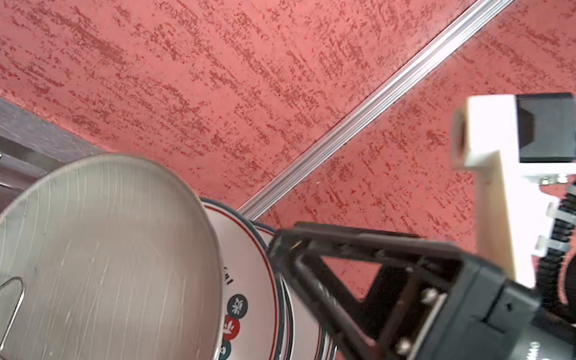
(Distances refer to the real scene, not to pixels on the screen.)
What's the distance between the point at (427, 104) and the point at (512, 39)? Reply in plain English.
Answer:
That's roughly 18.9 centimeters.
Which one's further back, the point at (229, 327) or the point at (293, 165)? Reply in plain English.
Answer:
The more distant is the point at (293, 165).
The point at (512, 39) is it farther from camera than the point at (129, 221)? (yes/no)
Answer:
yes
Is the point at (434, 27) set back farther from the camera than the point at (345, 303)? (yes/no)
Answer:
yes
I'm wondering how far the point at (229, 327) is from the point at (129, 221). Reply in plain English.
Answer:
Close to 11.2 centimeters.
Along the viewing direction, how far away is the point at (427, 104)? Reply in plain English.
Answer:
About 89.6 centimeters from the camera.
